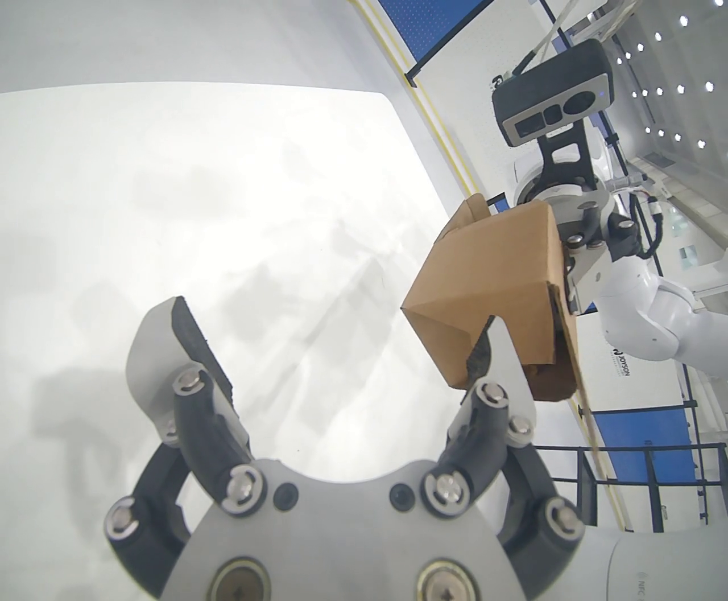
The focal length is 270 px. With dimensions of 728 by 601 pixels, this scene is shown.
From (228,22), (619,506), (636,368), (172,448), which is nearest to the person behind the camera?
(172,448)

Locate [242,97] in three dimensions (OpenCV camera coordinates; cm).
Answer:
(-11.9, -23.5, 29.7)

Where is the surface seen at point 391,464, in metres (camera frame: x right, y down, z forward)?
(0.051, 0.186, 0.314)

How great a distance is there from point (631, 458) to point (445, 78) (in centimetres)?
421.4

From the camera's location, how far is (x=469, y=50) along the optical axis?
2.167 m

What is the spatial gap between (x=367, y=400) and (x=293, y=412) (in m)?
0.100

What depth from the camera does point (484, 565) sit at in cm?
4.7

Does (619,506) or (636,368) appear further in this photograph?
(619,506)

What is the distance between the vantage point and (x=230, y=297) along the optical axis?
0.234m

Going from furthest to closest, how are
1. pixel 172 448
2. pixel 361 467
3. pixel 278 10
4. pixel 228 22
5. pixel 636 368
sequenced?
1. pixel 636 368
2. pixel 278 10
3. pixel 228 22
4. pixel 361 467
5. pixel 172 448

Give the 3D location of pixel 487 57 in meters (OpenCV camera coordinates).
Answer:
(1.171, -2.073, 2.126)

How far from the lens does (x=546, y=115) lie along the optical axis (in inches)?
6.63

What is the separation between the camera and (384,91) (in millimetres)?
2084

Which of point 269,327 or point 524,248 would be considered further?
point 269,327

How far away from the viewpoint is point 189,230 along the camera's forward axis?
8.80 inches

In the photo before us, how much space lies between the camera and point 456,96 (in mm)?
2401

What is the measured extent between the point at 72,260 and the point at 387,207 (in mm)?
398

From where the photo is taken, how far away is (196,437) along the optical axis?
0.061 meters

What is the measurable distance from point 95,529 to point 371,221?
41.2 cm

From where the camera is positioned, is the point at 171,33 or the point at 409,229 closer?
the point at 409,229

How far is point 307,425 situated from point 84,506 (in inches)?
6.34

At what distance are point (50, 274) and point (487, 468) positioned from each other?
24.3 cm

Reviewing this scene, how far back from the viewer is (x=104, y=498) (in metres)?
0.146
